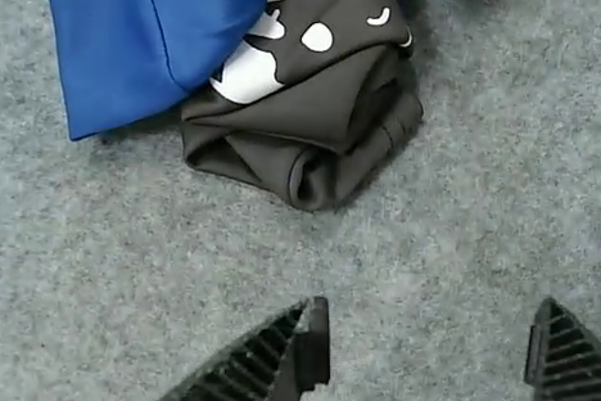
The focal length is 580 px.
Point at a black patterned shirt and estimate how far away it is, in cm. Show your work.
Position in the image: (326, 118)
Opposite edges: (253, 26), (421, 111)
Apparent size = √((421 − 253)² + (111 − 26)²) = 188 px
True size ≈ 7.0 cm
Depth = focal length × true size ÷ apparent size = 580 × 7.0 ÷ 188 = 21.6 cm
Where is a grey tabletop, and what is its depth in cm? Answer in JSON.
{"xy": [464, 202], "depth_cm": 22.4}
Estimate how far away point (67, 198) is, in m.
0.243
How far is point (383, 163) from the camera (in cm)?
23.1
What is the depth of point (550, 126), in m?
0.225
